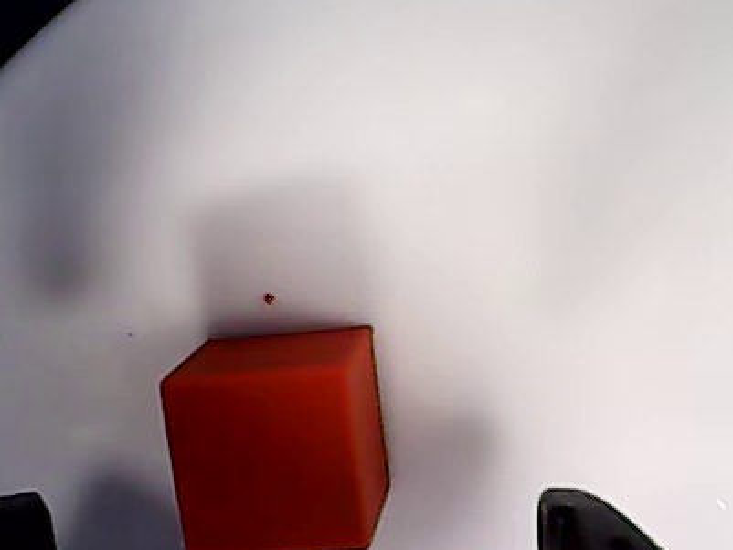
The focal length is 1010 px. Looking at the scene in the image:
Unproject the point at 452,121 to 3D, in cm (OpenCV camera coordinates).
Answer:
(0.9, -1.7, 11.0)

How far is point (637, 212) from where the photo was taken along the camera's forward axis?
11.0 centimetres

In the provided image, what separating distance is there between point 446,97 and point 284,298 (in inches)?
1.15

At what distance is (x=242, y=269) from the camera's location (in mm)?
115

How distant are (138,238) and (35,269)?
0.014 m

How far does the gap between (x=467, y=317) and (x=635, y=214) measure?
0.074 feet

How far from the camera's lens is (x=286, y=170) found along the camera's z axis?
113 mm

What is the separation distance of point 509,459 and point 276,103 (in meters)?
0.049

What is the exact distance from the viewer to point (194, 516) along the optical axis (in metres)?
0.098

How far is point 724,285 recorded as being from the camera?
11.0cm

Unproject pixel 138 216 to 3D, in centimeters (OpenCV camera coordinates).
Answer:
(-2.7, -0.7, 11.5)

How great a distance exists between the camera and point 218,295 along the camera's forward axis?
11.5 cm

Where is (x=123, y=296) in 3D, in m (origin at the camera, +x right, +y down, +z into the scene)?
(-0.029, 0.002, 0.116)

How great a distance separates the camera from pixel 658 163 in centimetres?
10.8

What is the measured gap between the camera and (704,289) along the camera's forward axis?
4.33 inches

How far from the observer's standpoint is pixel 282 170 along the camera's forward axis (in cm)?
11.3

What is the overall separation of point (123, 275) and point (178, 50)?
0.027 meters

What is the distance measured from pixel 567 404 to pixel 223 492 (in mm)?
41
